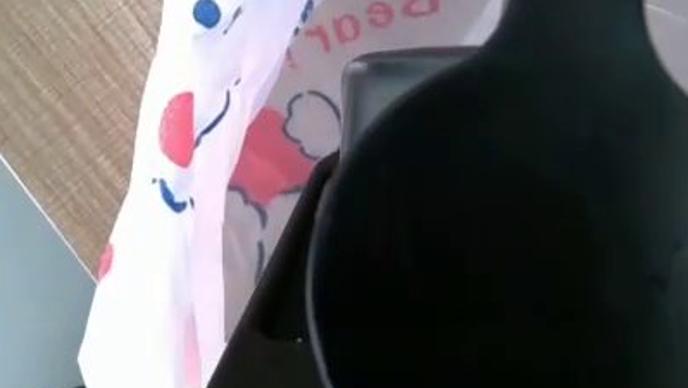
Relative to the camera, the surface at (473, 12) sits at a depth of 0.212 metres.
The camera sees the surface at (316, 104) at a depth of 0.212 metres.
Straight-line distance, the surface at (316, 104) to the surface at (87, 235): 0.105 metres.
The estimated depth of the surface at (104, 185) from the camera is 0.230 metres.
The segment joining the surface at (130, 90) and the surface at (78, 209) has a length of 0.051 metres.
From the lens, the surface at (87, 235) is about 0.230 metres away.
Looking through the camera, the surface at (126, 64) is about 0.230 metres away.
